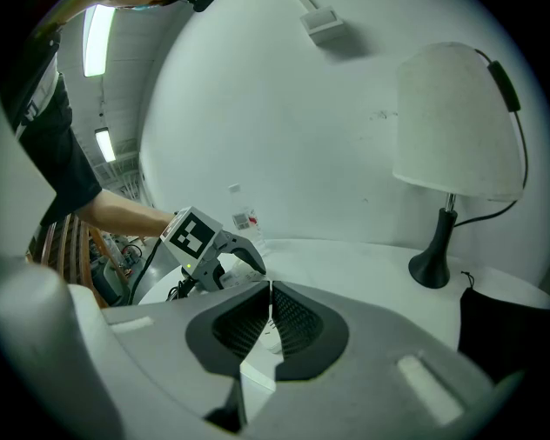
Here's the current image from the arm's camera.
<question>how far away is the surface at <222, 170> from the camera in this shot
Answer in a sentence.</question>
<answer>The z-distance from the camera to the surface at <222, 170> is 0.517 m.</answer>
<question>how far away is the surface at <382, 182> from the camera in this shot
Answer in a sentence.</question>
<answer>The z-distance from the camera to the surface at <382, 182> is 0.243 m.</answer>
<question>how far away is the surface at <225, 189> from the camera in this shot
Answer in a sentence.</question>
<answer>The z-distance from the camera to the surface at <225, 189> is 0.558 m.</answer>
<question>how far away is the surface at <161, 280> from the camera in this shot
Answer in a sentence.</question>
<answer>The z-distance from the camera to the surface at <161, 280> is 0.365 m.</answer>
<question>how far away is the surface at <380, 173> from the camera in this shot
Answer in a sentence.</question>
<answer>The z-distance from the camera to the surface at <380, 173> is 0.238 m.</answer>
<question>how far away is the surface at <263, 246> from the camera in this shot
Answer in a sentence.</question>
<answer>The z-distance from the camera to the surface at <263, 246> is 0.395 m.</answer>
